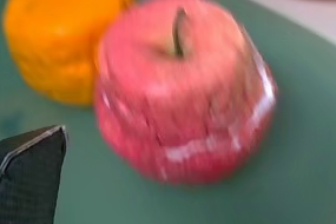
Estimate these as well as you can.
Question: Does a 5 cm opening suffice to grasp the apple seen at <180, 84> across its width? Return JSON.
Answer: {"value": false}

